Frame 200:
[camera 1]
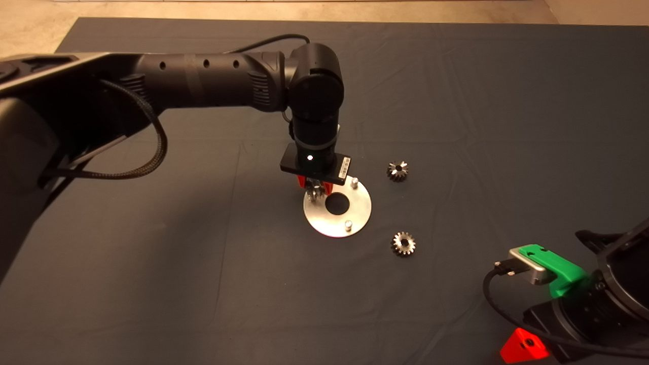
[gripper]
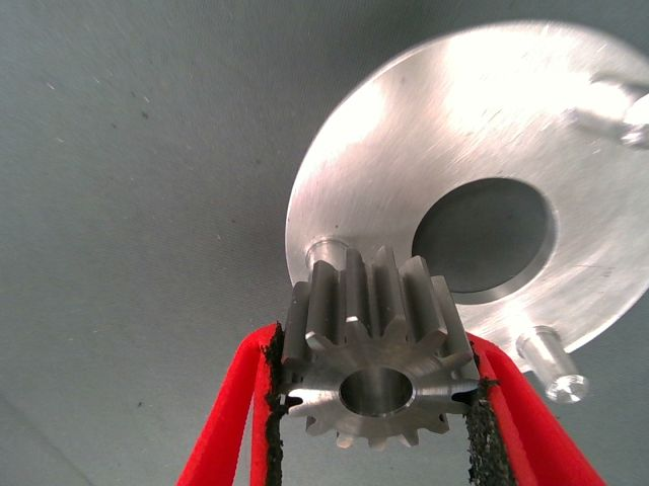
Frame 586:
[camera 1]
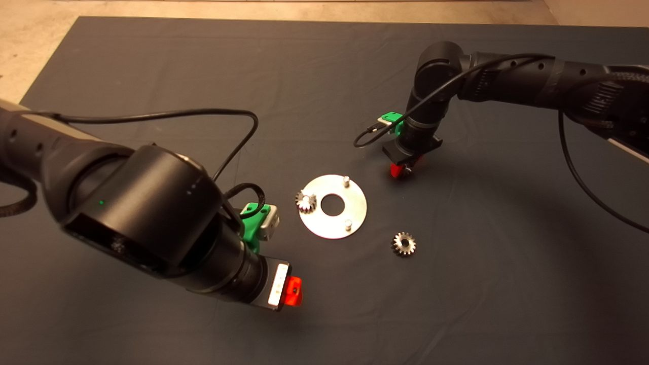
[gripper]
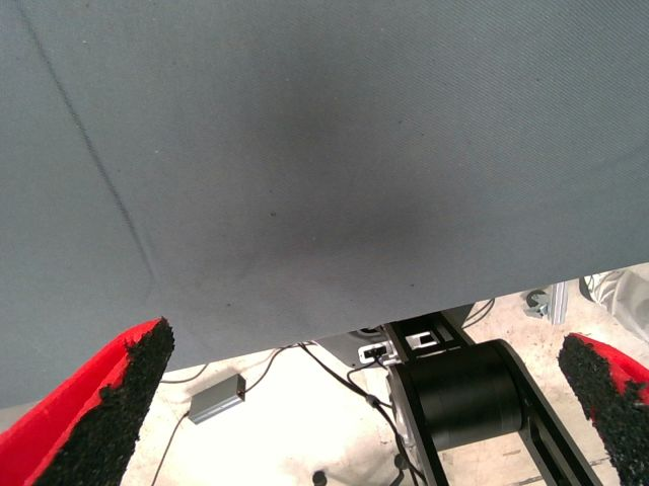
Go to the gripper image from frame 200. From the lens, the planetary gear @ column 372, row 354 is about 8 centimetres away.
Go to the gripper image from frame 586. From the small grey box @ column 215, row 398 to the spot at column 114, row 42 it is 141 centimetres.
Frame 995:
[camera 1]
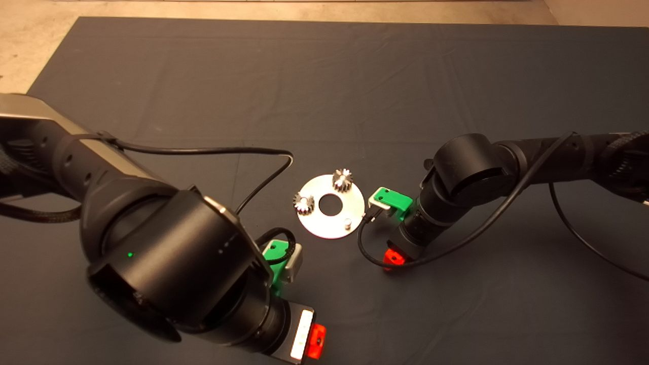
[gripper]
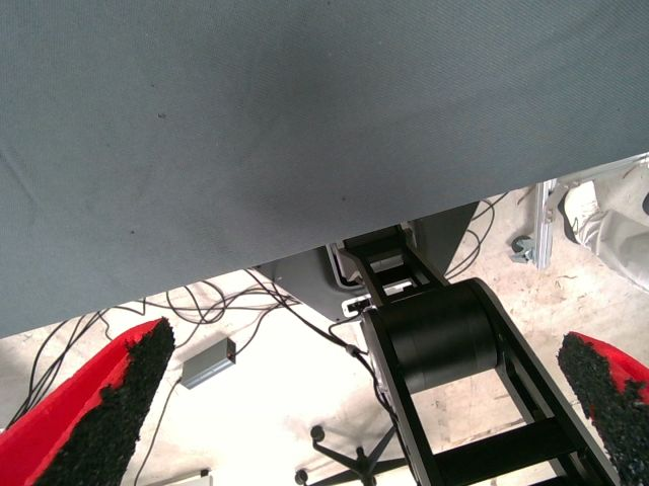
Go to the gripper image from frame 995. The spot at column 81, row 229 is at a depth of 19 centimetres.
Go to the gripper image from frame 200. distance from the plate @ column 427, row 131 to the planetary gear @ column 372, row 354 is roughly 7 centimetres
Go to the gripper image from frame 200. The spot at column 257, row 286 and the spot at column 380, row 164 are 6 centimetres apart.
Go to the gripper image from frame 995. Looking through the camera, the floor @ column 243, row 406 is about 163 centimetres away.
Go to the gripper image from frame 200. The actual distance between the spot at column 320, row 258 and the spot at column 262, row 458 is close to 7 centimetres.
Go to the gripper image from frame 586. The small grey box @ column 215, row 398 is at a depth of 138 centimetres.
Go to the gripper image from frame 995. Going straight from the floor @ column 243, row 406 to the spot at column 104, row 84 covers 166 centimetres.
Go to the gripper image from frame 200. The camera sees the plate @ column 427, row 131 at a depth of 12 centimetres.
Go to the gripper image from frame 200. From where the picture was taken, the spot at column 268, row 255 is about 14 centimetres away.
